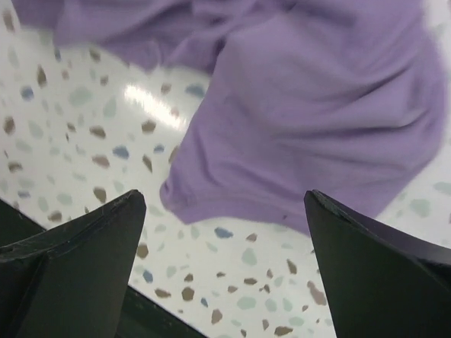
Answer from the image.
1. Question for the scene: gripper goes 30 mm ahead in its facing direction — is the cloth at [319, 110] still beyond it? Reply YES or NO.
YES
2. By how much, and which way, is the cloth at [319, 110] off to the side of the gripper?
0.061 m to the right or so.
